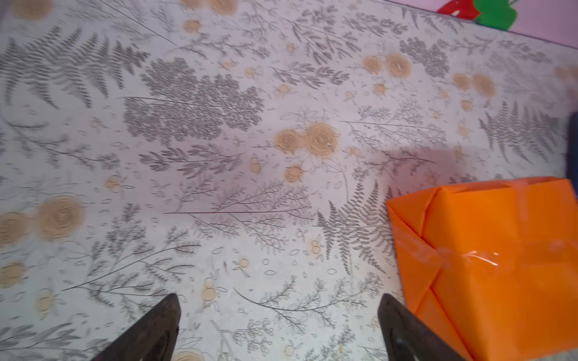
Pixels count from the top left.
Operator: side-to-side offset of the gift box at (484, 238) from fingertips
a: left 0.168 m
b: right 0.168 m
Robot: b
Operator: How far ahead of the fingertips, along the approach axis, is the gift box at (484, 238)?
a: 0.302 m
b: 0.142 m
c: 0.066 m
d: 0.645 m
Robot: c
